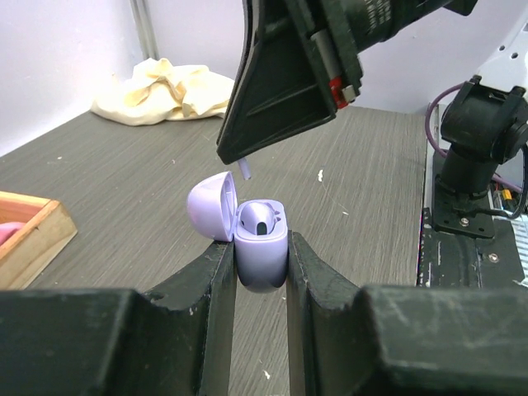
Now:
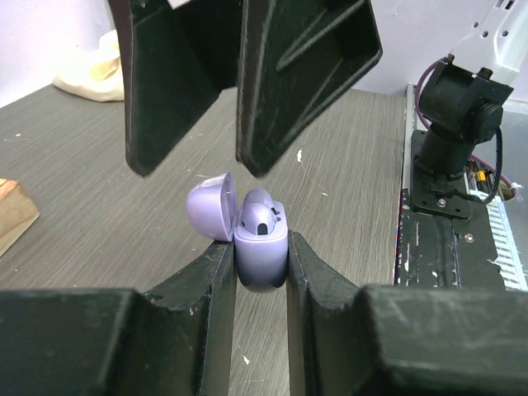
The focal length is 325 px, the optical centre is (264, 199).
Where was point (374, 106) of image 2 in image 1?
[395, 125]
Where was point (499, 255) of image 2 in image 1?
[526, 276]
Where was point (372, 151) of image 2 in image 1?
[393, 170]
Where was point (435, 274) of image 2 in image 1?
hidden
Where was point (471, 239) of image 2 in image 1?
[496, 259]
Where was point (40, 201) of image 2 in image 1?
[78, 219]
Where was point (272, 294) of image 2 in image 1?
hidden
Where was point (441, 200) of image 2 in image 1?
[464, 219]
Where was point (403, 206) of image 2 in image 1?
[424, 225]
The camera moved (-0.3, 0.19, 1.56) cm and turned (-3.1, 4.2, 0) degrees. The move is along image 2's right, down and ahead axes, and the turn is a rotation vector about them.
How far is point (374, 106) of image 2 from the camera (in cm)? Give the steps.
Same point in image 1: (395, 125)
Lens distortion: small
Without the rotation = (395, 125) rotated by (3.1, -4.2, 0) degrees = (370, 108)
Shift in x = 370 − 374 = -4 px, too small to triangulate
Estimated depth ≈ 62.1 cm
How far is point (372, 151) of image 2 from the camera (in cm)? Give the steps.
Same point in image 1: (393, 170)
Lens distortion: small
Without the rotation = (393, 170) rotated by (3.1, -4.2, 0) degrees = (367, 153)
Shift in x = 367 − 372 = -5 px, too small to triangulate
Estimated depth ≈ 50.8 cm
